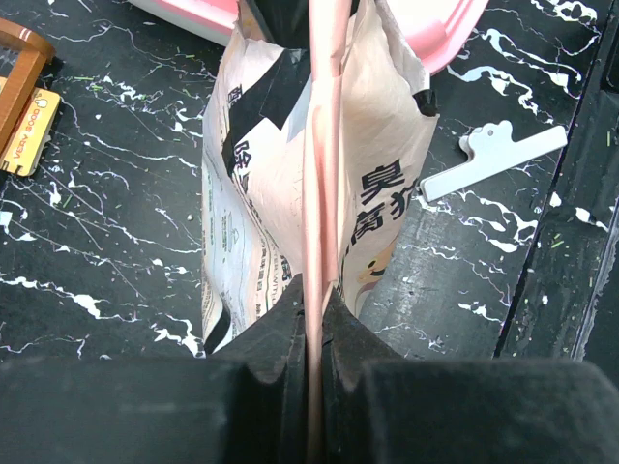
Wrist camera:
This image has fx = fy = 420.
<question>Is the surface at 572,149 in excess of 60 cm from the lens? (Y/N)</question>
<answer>N</answer>
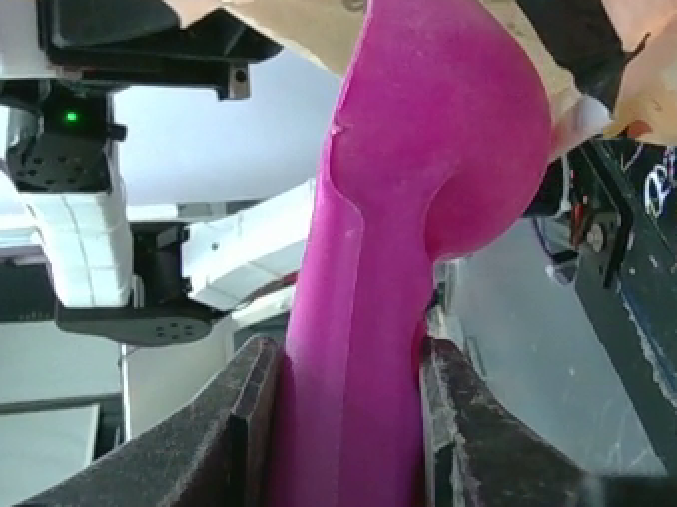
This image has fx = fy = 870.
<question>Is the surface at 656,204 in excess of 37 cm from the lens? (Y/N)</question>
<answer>Y</answer>
